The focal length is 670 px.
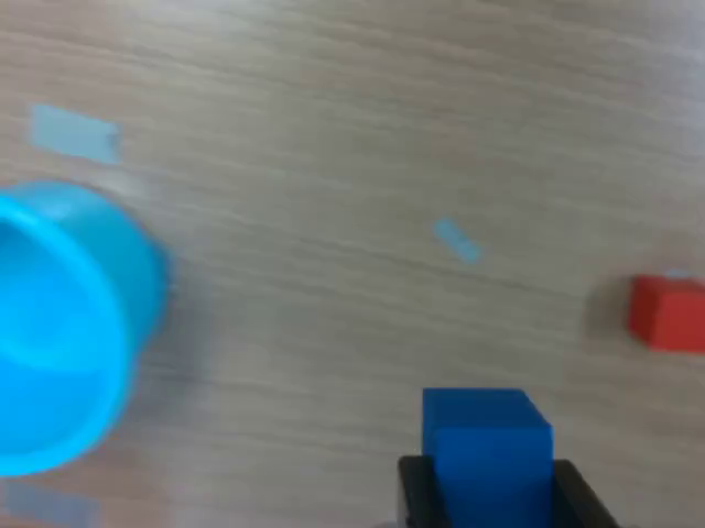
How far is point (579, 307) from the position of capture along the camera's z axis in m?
0.288

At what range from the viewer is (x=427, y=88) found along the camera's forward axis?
26.3 centimetres

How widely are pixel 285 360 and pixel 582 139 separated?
0.154 metres

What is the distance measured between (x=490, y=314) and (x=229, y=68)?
0.147m

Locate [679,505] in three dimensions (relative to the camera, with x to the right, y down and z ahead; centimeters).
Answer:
(15.2, 11.1, 31.6)

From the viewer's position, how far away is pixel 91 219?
0.242 metres

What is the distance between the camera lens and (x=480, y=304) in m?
0.288

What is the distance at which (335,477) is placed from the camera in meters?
0.314

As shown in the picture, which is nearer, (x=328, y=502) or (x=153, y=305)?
(x=153, y=305)

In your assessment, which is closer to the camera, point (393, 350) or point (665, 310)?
point (665, 310)

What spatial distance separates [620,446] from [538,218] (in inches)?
4.52

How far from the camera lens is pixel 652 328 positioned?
0.266 m

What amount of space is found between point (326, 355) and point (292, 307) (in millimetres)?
27

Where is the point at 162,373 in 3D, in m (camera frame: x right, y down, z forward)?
(-0.084, 0.048, 0.299)

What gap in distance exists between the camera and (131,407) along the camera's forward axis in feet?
0.998

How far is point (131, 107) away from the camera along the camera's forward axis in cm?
26.6

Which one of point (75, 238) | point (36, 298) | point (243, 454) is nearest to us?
point (75, 238)

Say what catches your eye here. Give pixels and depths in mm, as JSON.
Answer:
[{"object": "dark-blue cube", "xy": [485, 439], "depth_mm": 140}]
